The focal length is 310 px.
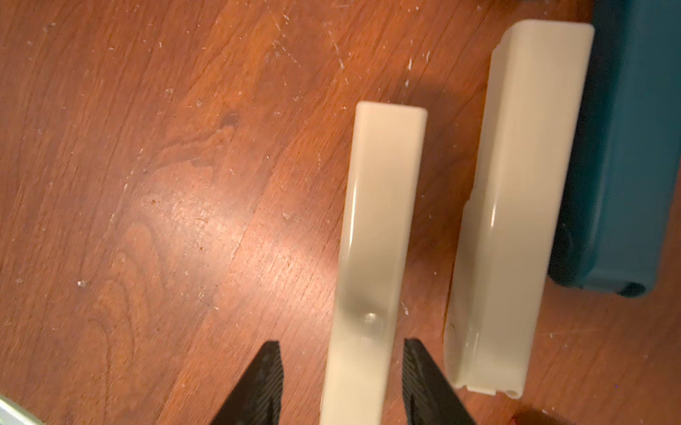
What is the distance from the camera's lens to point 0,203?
7.14 inches

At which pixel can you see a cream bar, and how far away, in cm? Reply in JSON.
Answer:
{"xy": [376, 224], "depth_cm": 11.8}

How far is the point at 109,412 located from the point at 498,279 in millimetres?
225

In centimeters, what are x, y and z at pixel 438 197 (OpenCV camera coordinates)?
(4.8, -0.8, 15.0)

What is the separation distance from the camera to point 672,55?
0.10 meters

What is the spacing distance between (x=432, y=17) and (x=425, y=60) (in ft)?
0.06

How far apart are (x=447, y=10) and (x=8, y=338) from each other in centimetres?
29.7

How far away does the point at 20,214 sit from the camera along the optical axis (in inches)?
7.12

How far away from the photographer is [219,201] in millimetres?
166

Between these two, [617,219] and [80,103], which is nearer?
[617,219]

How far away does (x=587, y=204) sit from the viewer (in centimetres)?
11.6

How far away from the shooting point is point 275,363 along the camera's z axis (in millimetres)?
100

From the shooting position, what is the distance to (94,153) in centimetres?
17.0

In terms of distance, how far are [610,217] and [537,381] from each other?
0.09 metres

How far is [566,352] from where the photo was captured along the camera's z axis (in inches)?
6.11

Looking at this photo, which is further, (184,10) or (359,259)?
(184,10)

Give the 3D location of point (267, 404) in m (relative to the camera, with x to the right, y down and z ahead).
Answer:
(-0.020, 0.050, 0.093)
